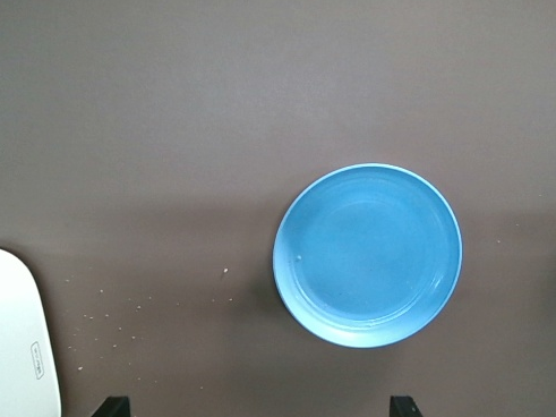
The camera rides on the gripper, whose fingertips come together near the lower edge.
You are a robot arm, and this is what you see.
Prompt: remaining end effector advance to the blue plate located at 367,252? Report lengths in millimeters.
Response: 314 mm.

Prompt: To point the jaws dead-on at the blue plate located at 367,252, how much should they move horizontally and vertically in the tool frame? Report lengths in millimeters.
Response: 95 mm to the right and 21 mm up.

